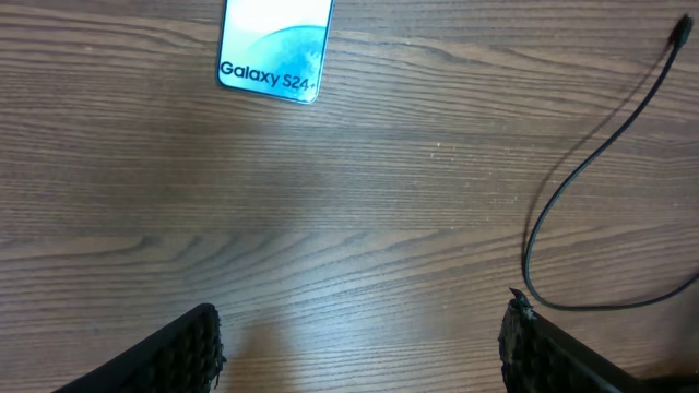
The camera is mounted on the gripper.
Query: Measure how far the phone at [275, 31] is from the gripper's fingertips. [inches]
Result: roughly 9 inches
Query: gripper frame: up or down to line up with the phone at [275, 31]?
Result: up
